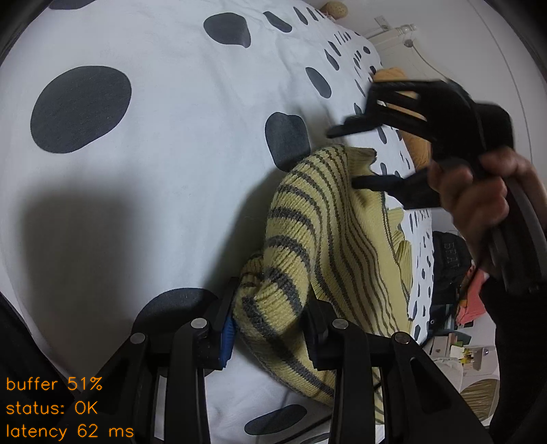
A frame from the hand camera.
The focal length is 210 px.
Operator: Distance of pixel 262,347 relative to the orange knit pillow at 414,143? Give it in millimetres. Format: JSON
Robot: {"value_mm": 1304}
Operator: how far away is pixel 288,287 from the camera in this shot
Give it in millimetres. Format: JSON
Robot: {"value_mm": 92}
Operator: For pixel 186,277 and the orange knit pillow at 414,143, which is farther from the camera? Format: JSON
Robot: {"value": "orange knit pillow at 414,143"}
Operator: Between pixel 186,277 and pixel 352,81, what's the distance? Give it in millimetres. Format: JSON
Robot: {"value_mm": 567}
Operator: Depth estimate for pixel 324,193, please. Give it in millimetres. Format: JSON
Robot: {"value_mm": 165}
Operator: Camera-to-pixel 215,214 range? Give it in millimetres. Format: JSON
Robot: {"value_mm": 123}
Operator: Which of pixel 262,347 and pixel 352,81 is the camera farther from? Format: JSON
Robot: {"value": "pixel 352,81"}
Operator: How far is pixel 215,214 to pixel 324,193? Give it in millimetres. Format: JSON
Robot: {"value_mm": 90}
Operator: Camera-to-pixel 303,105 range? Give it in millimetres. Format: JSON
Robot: {"value_mm": 211}
